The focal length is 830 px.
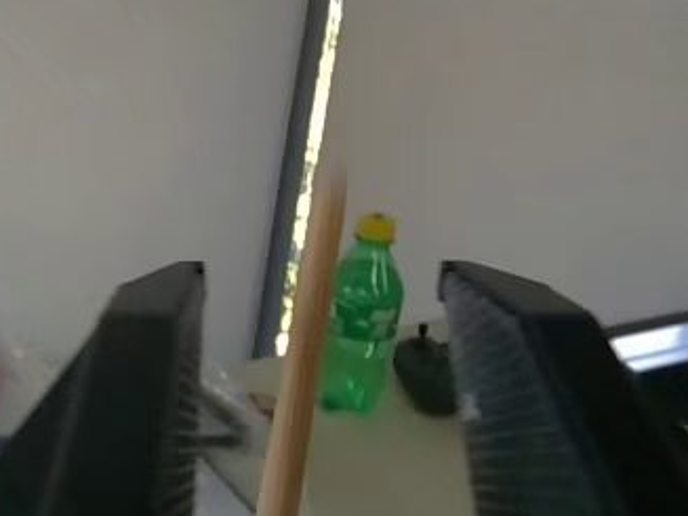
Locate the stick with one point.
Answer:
(287, 415)

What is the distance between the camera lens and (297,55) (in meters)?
0.90

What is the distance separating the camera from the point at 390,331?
0.69 meters

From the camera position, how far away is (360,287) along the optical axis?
66.9cm

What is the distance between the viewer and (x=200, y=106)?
2.788 ft

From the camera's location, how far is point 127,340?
75 millimetres

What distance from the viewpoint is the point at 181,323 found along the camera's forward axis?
79 millimetres

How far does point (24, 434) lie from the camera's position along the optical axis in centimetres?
7.1
